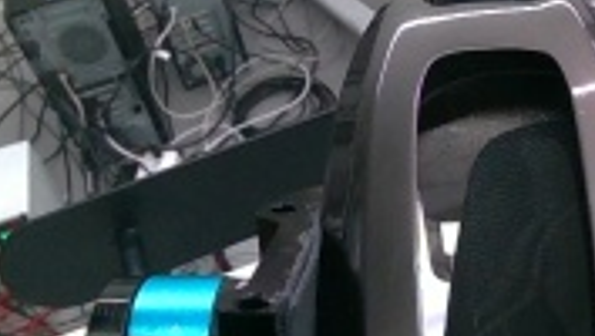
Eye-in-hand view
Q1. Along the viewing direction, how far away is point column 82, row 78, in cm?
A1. 145.5 cm

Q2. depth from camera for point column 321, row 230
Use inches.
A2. 3.7 in

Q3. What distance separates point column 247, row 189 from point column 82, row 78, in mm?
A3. 1360 mm

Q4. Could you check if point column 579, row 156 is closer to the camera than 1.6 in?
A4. no

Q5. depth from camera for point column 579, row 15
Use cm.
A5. 9.9 cm

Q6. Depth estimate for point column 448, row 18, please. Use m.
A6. 0.102 m

